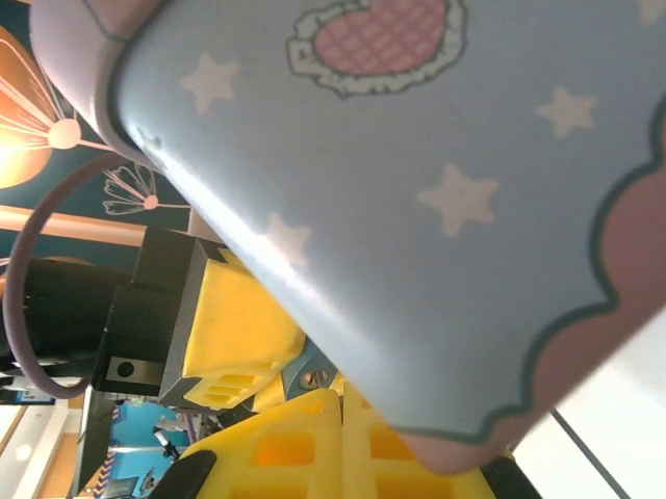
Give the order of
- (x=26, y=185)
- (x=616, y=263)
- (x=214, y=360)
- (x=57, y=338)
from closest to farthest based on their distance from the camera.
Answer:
1. (x=616, y=263)
2. (x=214, y=360)
3. (x=57, y=338)
4. (x=26, y=185)

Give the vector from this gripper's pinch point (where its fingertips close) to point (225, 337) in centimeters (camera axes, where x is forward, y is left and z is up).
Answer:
(1.7, 3.1, 1.2)

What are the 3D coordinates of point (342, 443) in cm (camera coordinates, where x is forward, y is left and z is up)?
(6.5, -0.2, -3.0)

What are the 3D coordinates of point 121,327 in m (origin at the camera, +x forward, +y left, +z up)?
(0.158, 0.082, -0.029)

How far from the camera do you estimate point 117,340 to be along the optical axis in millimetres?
161

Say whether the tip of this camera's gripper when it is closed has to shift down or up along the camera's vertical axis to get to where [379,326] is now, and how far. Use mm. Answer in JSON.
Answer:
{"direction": "up", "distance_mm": 26}

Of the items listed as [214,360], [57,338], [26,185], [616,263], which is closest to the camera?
[616,263]

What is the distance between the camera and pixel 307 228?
0.051 m

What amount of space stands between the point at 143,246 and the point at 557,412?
204 millimetres

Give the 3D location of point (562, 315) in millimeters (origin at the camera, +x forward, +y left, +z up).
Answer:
(44, -25, -7)

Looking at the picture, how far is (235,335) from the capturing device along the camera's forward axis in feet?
0.359

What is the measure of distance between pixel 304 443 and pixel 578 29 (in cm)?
7.0

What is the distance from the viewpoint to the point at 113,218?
696 millimetres

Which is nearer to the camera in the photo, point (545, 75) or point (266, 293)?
point (545, 75)

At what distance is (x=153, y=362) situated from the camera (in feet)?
0.549

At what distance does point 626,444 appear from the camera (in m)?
0.165

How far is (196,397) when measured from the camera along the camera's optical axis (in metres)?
0.130

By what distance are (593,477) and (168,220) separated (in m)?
0.694

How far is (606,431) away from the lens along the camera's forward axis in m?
0.173

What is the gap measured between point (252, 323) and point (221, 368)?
0.014 meters

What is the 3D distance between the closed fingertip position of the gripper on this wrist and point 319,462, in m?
0.033

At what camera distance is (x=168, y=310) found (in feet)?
0.545

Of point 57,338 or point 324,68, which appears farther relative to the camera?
point 57,338

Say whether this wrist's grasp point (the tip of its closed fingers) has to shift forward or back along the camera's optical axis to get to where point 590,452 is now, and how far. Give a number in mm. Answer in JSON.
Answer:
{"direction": "forward", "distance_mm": 86}

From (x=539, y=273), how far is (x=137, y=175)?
2.412 feet

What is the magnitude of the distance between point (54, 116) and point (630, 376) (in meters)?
0.752

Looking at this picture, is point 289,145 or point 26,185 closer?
point 289,145
